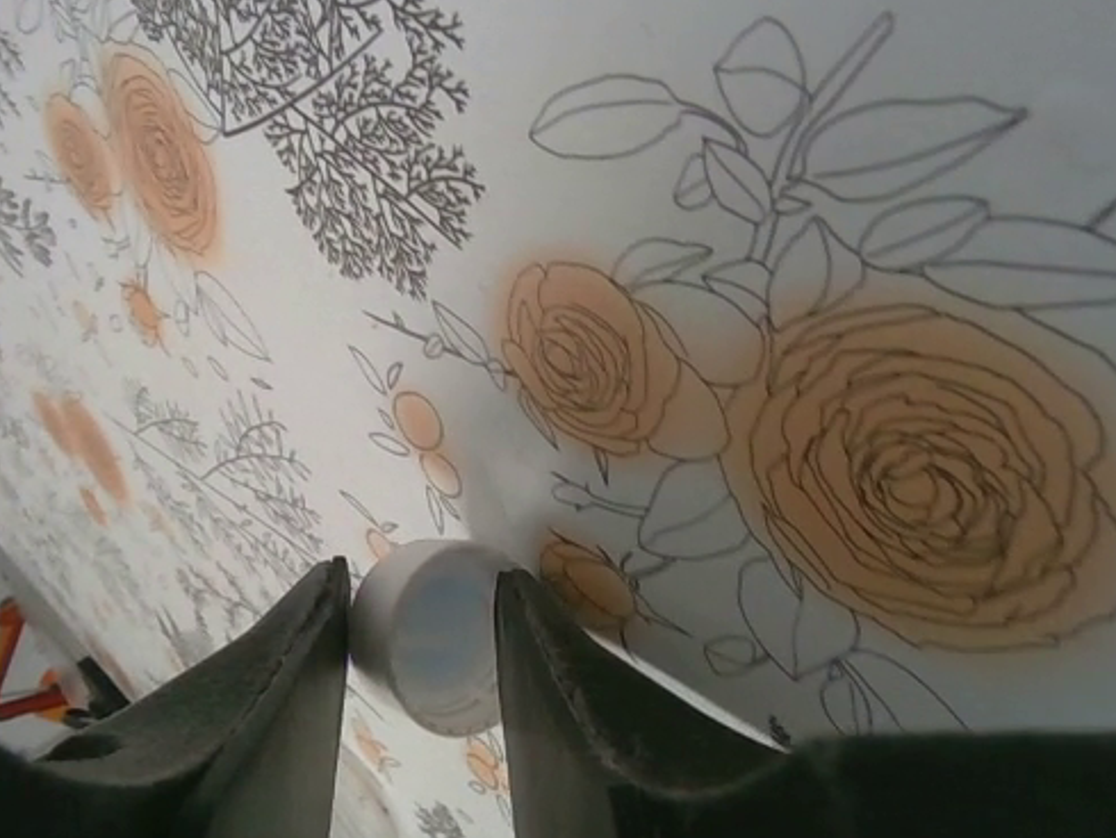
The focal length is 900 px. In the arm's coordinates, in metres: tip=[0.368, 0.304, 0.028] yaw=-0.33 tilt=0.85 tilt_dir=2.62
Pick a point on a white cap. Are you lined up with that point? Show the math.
White cap: pixel (422, 629)
Going straight down, the gripper lands at: (477, 545)
Error right in the image ≈ 0.010 m (measured parallel to the ground, though from here the point appears left of the landing spot)
Error up in the image ≈ 0.005 m (measured parallel to the ground, though from here the point appears below the landing spot)
Image right, in the arm's axes = (cos(yaw), sin(yaw)) = (cos(-0.33), sin(-0.33)) = (0.946, -0.324)
Image up, in the arm's axes = (-sin(yaw), cos(yaw)) = (0.324, 0.946)
Move = error right · image right + error up · image up = 0.010 · (0.946, -0.324) + 0.005 · (0.324, 0.946) = (0.011, 0.001) m
New position = tip + move = (0.368, 0.304) + (0.011, 0.001) = (0.379, 0.305) m
Distance to move = √(0.011² + 0.001²) = 0.011 m
Lined up (within 0.02 m)? 0.011 < 0.02, so yes
